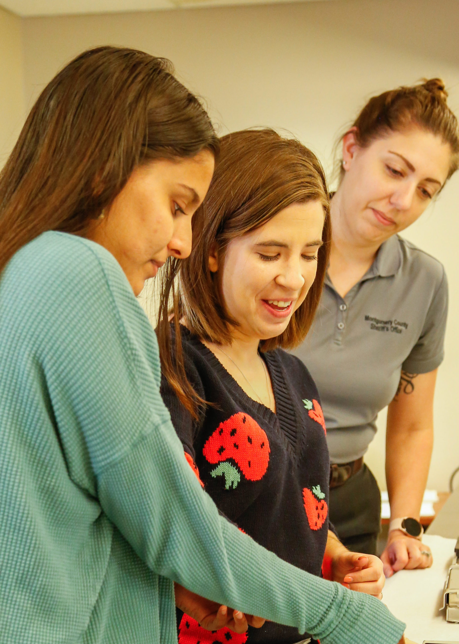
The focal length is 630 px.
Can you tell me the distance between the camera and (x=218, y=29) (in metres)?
3.00

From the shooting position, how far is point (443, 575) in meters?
1.27

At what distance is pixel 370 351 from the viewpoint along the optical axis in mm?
1652

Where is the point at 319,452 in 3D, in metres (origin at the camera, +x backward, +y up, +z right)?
(-1.07, -0.22, 0.15)

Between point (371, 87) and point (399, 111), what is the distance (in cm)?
150

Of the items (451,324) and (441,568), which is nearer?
(441,568)

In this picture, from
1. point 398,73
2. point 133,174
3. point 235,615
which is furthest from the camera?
point 398,73

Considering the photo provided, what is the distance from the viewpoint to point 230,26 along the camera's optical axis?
2992mm

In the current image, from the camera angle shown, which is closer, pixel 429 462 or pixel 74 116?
pixel 74 116

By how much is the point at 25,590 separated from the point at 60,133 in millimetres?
439

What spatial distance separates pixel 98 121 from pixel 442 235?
8.64 ft

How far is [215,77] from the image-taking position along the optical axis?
3045mm

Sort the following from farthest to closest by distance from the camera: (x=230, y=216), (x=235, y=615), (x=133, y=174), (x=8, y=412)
1. (x=230, y=216)
2. (x=235, y=615)
3. (x=133, y=174)
4. (x=8, y=412)

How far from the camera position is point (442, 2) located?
2.84 meters

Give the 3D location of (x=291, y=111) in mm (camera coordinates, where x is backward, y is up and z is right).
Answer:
(-3047, 1018, 299)

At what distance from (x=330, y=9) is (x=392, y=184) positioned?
5.62ft

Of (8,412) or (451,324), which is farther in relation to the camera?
(451,324)

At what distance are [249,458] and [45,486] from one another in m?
0.41

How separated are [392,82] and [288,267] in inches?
91.3

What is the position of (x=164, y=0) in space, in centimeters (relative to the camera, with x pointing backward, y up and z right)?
(-283, 144, -29)

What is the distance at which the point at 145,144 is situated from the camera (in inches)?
25.6

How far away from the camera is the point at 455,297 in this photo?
9.94ft

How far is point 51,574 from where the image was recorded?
1.85ft
